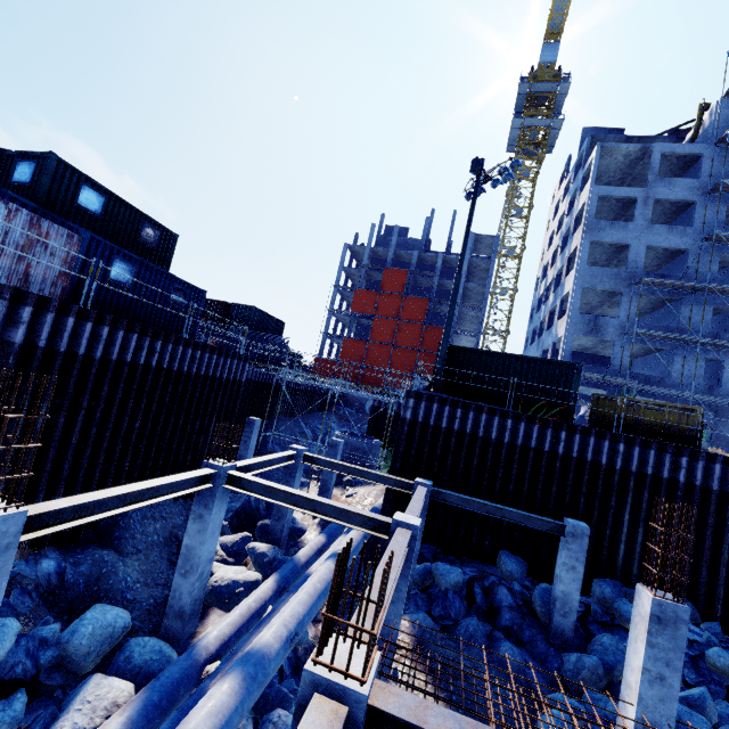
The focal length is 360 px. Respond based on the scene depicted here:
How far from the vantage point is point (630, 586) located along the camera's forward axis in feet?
42.7

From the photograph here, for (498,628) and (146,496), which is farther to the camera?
(498,628)

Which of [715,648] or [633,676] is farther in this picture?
[715,648]

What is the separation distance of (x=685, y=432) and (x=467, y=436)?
325 inches

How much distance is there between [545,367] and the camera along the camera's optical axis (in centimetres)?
1577

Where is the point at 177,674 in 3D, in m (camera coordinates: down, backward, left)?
(5.93, -6.96, 3.58)

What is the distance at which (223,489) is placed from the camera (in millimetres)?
9398

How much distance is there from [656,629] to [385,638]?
5.14 metres

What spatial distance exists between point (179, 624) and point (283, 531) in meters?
5.06

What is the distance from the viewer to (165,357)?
12.8 m

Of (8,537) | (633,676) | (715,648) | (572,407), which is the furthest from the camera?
(572,407)

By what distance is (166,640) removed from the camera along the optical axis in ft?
29.3

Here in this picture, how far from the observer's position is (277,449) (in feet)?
91.5

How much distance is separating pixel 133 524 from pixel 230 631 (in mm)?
5838

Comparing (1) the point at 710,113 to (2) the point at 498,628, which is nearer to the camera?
(2) the point at 498,628

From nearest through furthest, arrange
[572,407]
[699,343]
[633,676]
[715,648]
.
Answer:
[633,676] → [715,648] → [572,407] → [699,343]

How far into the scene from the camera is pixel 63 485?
1016cm

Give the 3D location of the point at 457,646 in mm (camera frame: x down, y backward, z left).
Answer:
(8284, -10711, -2728)

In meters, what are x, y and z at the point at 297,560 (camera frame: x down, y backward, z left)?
(6.70, -12.43, 2.27)

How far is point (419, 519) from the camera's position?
8.37 meters

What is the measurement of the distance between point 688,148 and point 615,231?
8.54 m

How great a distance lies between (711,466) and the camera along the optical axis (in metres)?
13.0

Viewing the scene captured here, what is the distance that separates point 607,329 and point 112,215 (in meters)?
32.7
